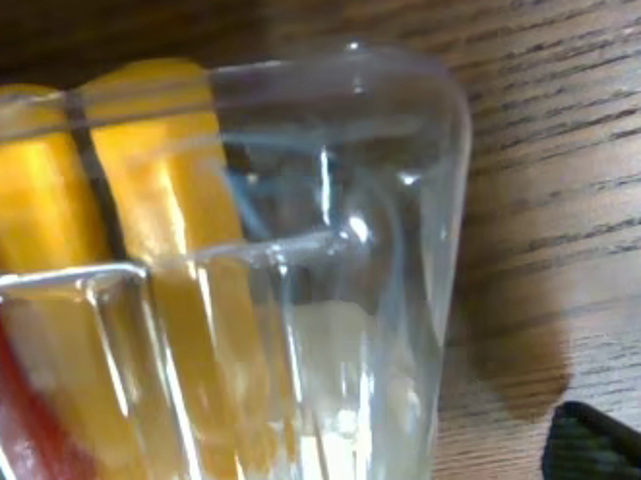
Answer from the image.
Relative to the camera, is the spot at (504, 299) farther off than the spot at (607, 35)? yes
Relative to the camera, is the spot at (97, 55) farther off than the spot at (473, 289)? no
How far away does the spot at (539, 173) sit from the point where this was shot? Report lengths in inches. 3.0
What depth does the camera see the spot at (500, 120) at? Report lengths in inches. 2.8
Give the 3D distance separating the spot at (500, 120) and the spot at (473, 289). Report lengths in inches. 1.0
